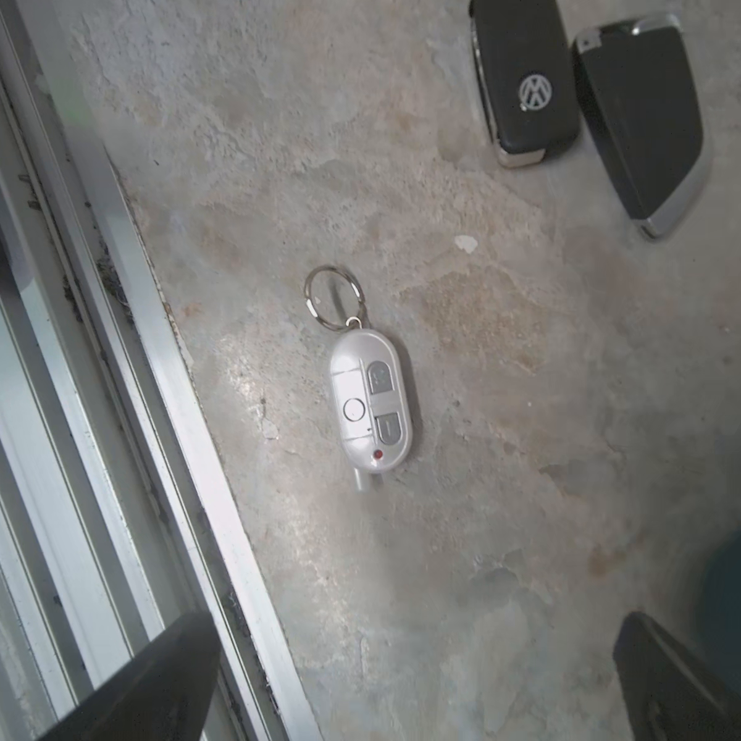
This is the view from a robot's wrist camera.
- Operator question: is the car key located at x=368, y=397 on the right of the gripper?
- no
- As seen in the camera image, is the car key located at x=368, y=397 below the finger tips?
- no
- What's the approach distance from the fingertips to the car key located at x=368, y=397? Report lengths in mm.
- 87 mm
